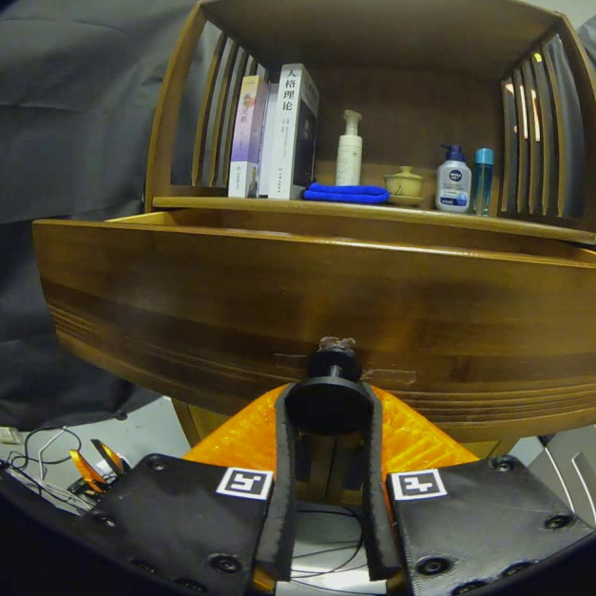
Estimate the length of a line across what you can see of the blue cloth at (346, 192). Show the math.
Real size ≈ 13.3 cm
Edge pixels: (304, 191), (389, 195)
Apparent size = √((389 − 304)² + (195 − 191)²) = 85 px
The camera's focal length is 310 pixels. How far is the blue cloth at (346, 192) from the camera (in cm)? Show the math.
Depth = focal length × real size ÷ apparent size = 310 × 13.3 ÷ 85 = 48.5 cm
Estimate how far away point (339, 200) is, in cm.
46.9
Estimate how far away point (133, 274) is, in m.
0.16
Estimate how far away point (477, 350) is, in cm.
14.3
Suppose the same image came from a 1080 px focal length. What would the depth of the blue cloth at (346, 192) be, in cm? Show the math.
Depth = focal length × real size ÷ apparent size = 1080 × 13.3 ÷ 85 = 169.0 cm
